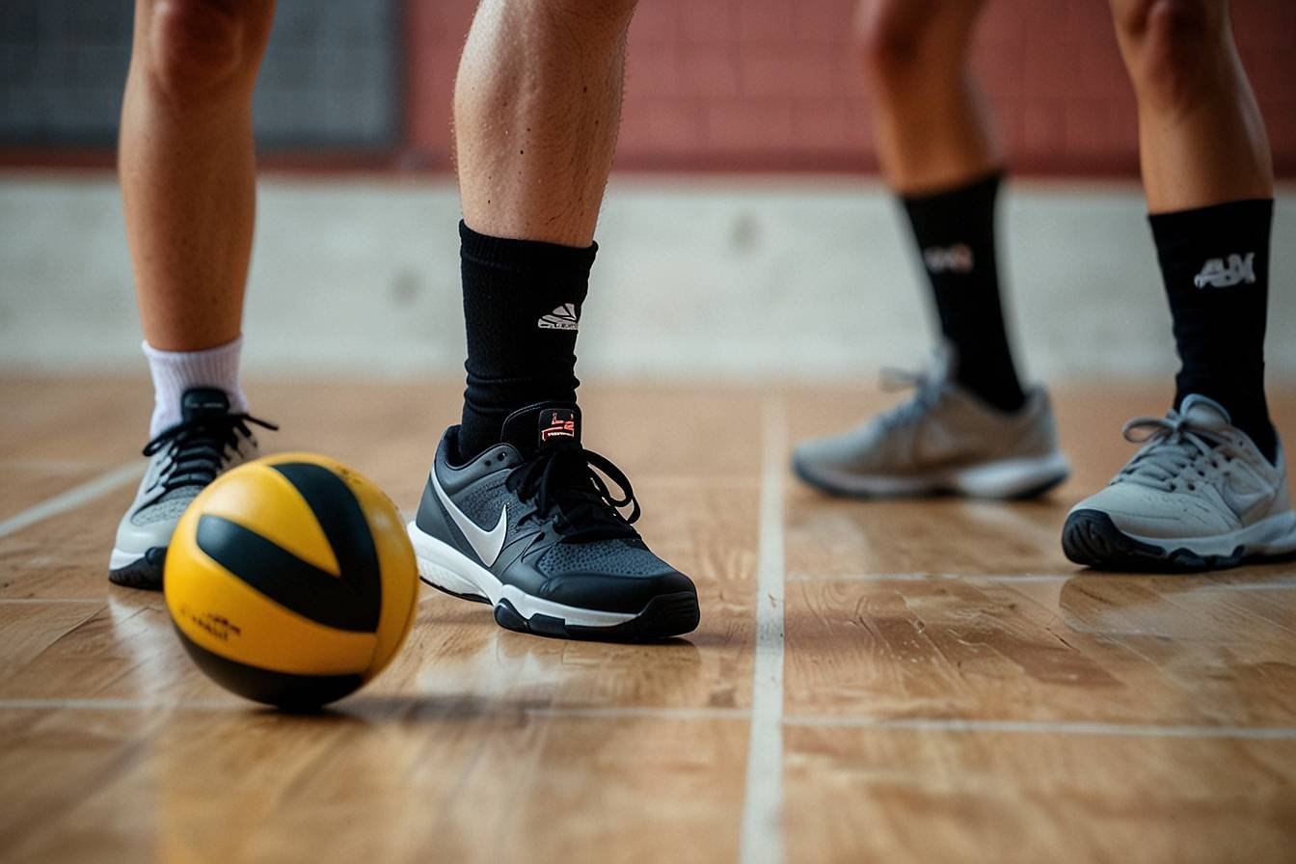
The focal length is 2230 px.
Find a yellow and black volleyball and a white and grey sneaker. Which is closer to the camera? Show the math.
Yellow and black volleyball: at (290, 580), depth ≈ 159.3 cm
White and grey sneaker: at (940, 445), depth ≈ 270.6 cm
Comparison: 159.3 < 270.6
Closer to the camera: yellow and black volleyball
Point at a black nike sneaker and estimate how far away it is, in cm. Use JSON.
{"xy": [546, 535], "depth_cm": 185.9}
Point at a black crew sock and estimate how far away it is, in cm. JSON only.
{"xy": [1221, 308], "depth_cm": 218.1}
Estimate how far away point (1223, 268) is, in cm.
218.4
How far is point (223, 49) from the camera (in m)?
2.11
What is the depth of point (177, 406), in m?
2.20
